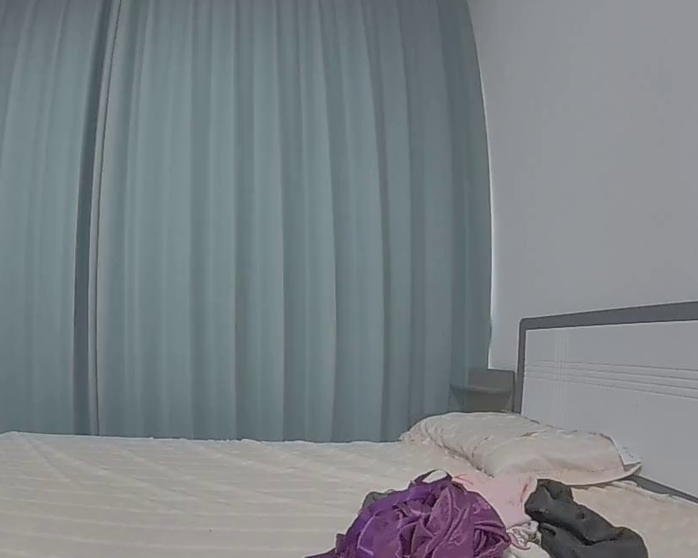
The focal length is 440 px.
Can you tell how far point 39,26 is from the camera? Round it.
1.9 m
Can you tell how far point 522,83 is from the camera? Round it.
1.8 m
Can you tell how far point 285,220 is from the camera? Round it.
1.9 m
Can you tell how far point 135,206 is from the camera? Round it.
1.8 m
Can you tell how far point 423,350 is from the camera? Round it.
2.0 m
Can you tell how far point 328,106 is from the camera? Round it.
2.0 m
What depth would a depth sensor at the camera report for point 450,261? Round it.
2.0 m
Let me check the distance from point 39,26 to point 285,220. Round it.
1.7 m
